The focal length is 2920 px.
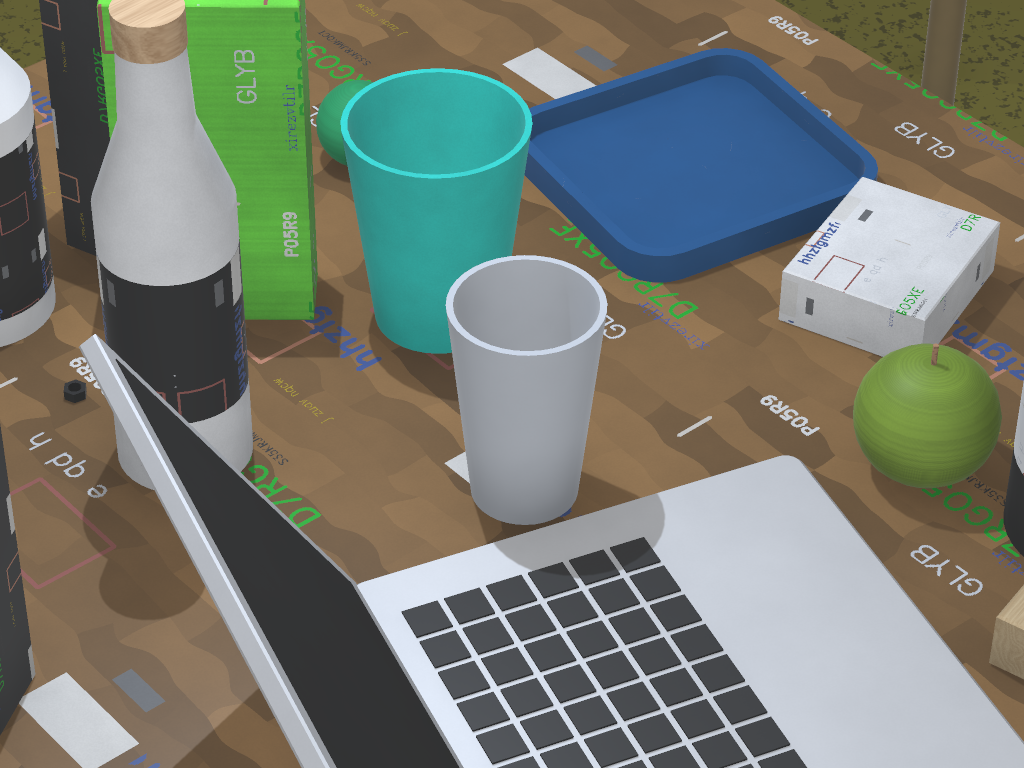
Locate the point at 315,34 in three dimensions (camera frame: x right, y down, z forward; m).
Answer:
(-0.105, -0.186, 1.554)

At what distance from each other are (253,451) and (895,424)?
28.3 centimetres

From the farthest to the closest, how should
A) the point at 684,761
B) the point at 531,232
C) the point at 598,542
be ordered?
1. the point at 531,232
2. the point at 598,542
3. the point at 684,761

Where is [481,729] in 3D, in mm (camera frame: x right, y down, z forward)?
(-12, 136, 1152)

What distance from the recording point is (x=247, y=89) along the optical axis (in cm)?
128.4

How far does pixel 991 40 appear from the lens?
9.293ft

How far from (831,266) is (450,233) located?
18.5 cm

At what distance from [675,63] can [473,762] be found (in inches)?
19.42

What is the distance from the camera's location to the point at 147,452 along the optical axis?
1030 mm

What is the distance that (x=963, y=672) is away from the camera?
3.864 ft

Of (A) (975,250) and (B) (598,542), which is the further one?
(A) (975,250)

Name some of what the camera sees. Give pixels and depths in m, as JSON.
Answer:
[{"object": "bottle", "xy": [170, 239], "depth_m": 1.187}, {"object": "cup", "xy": [432, 210], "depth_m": 1.284}]

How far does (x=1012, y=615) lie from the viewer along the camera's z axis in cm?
118.0

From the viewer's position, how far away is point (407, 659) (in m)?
1.18

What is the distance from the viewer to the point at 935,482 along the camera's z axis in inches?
49.54

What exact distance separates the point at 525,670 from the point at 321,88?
446mm

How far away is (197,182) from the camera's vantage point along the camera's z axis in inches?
46.64

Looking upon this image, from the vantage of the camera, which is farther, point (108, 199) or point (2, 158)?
point (2, 158)
